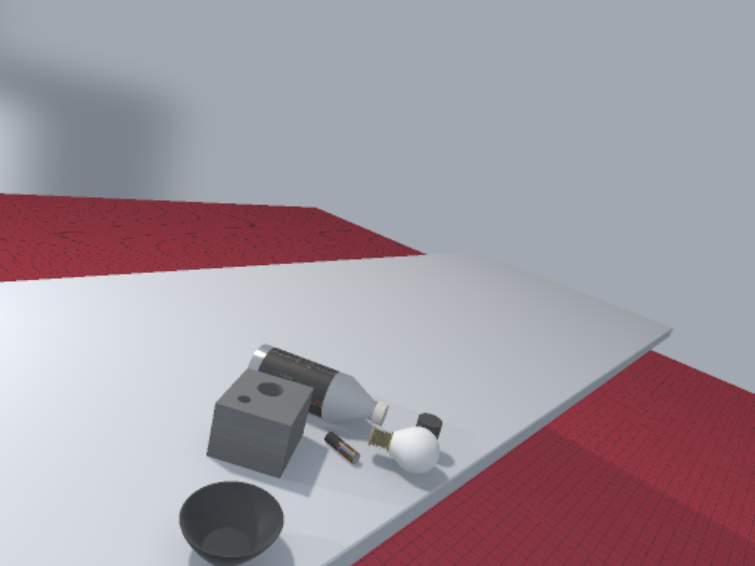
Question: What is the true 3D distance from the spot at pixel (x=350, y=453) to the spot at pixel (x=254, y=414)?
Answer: 13.6cm

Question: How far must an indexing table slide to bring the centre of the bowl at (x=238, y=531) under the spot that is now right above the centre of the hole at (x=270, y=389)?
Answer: 17.0cm

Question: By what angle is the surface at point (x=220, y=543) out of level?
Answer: 0°

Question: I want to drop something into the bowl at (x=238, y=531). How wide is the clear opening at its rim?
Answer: 8.6cm

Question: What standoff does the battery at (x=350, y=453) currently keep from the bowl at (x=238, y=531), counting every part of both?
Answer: 14.5cm

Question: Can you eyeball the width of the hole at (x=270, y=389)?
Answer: 3.1cm

